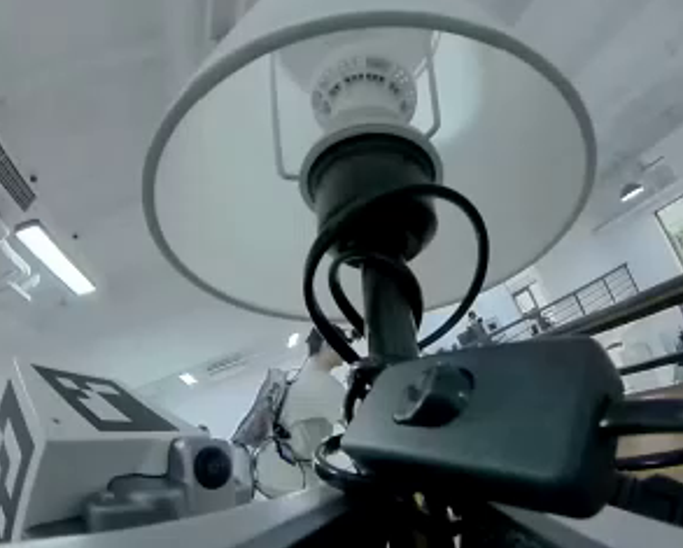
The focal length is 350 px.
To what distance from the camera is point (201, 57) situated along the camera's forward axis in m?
2.17

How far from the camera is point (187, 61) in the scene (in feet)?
7.17

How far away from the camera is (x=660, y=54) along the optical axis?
2.96 metres

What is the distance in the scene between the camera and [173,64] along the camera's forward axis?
7.135 ft
